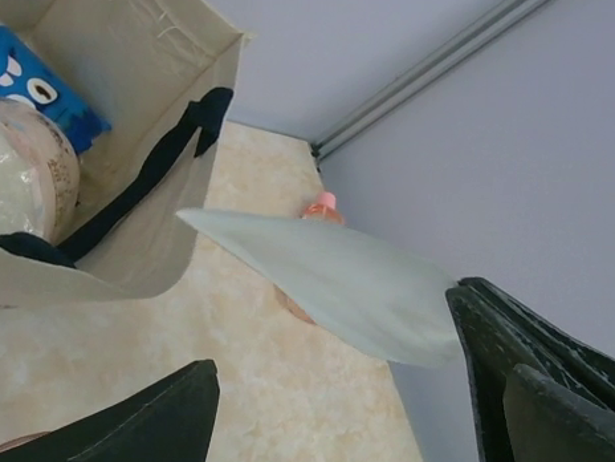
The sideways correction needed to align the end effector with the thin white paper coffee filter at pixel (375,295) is 0.7 cm to the right.
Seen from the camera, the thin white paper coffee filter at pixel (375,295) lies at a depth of 20.0 cm.
